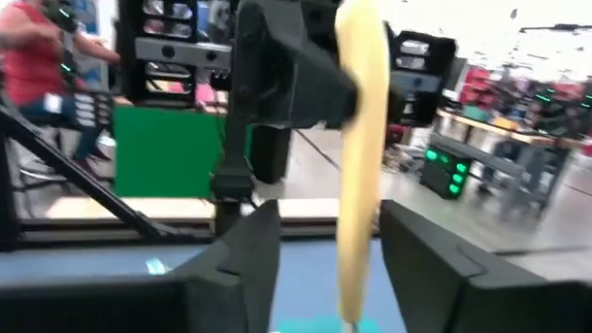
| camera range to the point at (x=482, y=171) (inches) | 143 |
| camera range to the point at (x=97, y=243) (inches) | 22 |
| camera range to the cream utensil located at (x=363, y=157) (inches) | 4 |
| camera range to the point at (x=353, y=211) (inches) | 4 |
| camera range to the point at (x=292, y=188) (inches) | 122 |
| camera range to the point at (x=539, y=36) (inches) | 140 |
